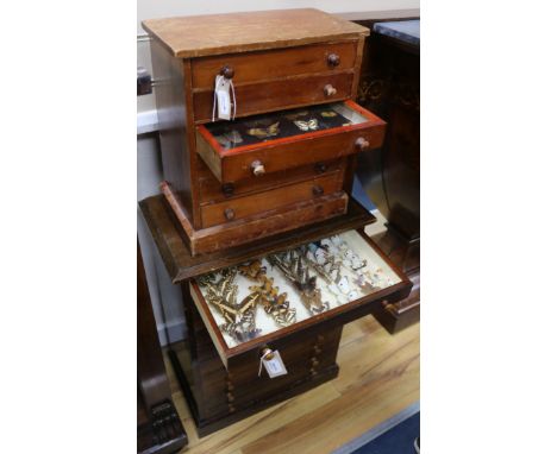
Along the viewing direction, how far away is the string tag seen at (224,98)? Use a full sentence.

From where the picture was taken, the string tag seen at (224,98) is about 49.5 in away.

